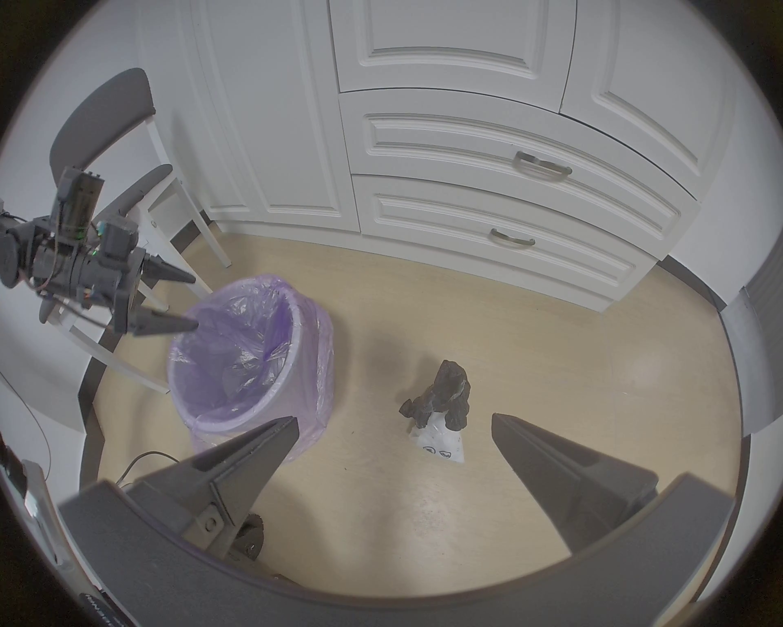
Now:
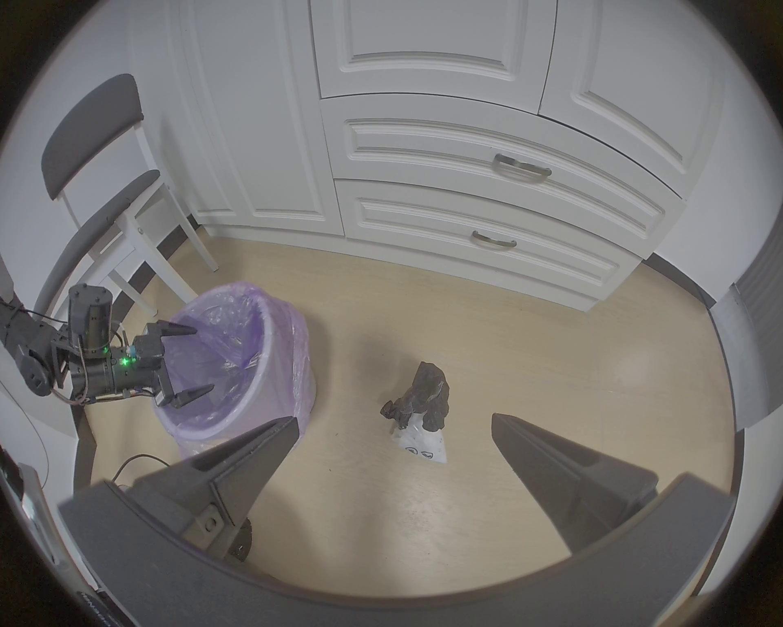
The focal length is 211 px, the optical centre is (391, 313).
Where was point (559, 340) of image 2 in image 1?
[575, 340]
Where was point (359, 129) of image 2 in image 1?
[378, 124]
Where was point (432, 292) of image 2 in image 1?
[448, 290]
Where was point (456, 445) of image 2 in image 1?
[473, 445]
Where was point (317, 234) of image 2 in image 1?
[332, 231]
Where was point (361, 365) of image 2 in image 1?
[377, 362]
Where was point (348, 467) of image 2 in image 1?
[364, 465]
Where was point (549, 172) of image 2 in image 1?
[570, 170]
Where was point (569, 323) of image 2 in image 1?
[585, 324]
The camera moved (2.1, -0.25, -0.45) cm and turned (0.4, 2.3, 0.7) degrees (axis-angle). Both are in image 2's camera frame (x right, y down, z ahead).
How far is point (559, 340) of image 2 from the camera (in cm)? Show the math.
In image 1: (575, 340)
Lens distortion: too large to triangulate
Depth by eye ≈ 49.1 cm
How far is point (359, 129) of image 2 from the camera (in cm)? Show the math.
In image 1: (378, 124)
Lens distortion: too large to triangulate
Depth by eye ≈ 33.1 cm
